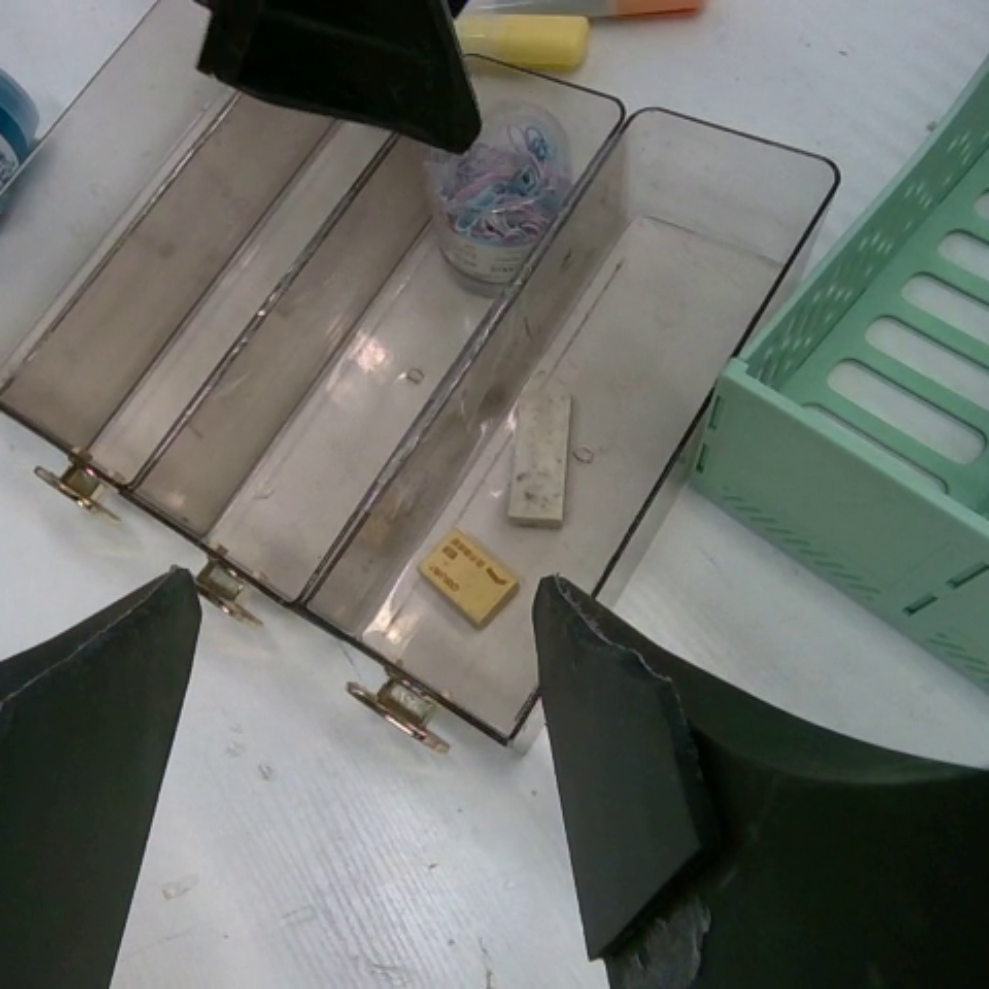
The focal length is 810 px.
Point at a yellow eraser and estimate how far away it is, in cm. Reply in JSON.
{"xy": [460, 567], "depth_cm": 30.0}
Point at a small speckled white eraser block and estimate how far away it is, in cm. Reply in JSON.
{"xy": [536, 495], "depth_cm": 30.4}
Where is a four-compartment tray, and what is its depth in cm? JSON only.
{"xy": [248, 215], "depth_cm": 38.5}
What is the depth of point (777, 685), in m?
0.275
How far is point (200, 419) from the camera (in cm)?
30.2
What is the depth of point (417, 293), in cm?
36.3
